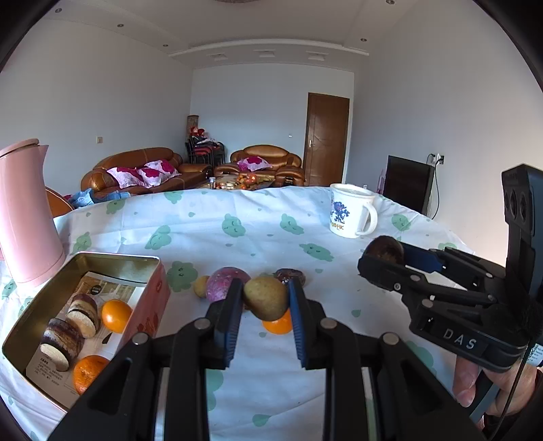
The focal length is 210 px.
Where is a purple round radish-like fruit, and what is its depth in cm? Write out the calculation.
Position in the image: (219, 281)
Edges: (205, 295), (240, 269)
Size in the image = sqrt((240 - 205)**2 + (295 - 269)**2) = 44 px
Actual size ~ 4.5 cm
Distance = focal length * actual size / size in the image = 210 * 4.5 / 44 = 21.5 cm
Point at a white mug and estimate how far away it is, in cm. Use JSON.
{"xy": [351, 209], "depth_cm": 37.8}
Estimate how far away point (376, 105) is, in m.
2.413
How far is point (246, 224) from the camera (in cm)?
42.2
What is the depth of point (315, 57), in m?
2.885
